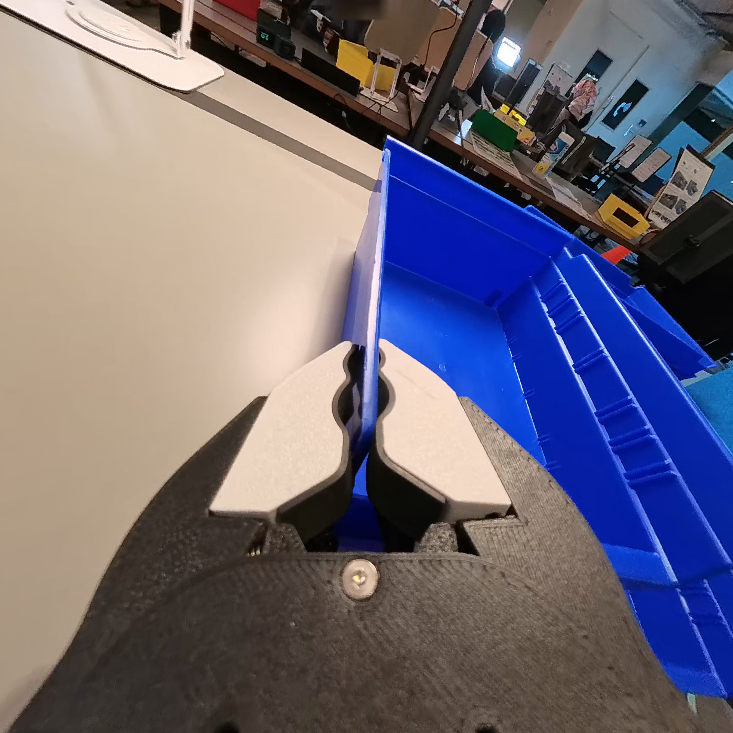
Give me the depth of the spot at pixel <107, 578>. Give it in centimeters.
around 5.3 cm
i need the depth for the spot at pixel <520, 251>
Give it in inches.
around 12.8 in
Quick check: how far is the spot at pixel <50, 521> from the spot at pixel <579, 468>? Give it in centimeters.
around 29.9 cm
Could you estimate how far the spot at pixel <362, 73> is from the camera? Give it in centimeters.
around 151.1 cm
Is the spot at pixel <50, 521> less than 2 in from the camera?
no
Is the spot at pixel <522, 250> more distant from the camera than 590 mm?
no
